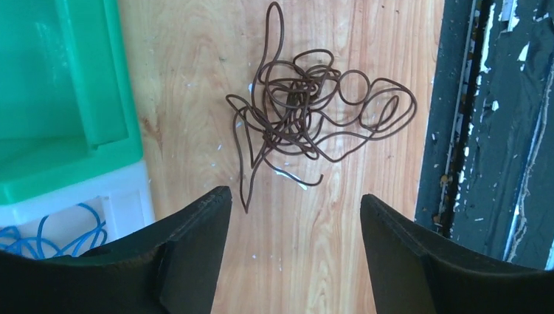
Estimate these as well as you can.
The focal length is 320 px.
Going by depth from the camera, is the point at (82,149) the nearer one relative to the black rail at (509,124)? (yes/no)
Yes
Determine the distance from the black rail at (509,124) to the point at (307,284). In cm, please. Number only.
22
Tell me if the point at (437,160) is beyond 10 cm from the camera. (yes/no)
Yes
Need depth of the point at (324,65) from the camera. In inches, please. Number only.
9
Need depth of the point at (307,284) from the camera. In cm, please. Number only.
28
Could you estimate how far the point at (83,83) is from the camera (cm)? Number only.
16
